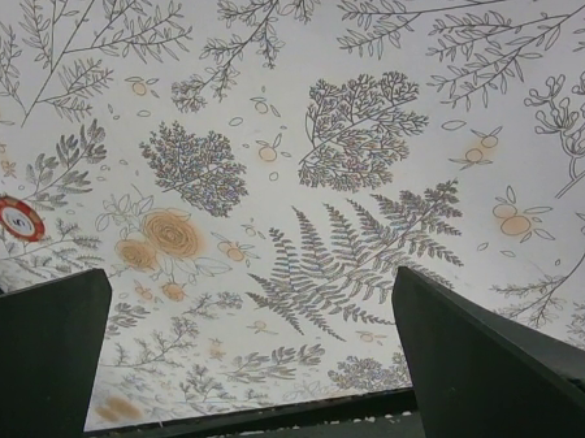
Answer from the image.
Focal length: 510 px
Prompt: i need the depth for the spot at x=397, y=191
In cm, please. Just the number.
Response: 25.0

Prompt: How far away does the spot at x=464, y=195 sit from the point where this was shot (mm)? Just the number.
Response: 242

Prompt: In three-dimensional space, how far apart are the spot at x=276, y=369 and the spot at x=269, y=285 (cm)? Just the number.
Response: 9.5

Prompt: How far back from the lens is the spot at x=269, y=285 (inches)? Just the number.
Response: 12.7

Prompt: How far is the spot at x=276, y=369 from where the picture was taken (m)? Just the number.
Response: 0.384

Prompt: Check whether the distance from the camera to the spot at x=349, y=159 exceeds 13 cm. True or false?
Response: True.

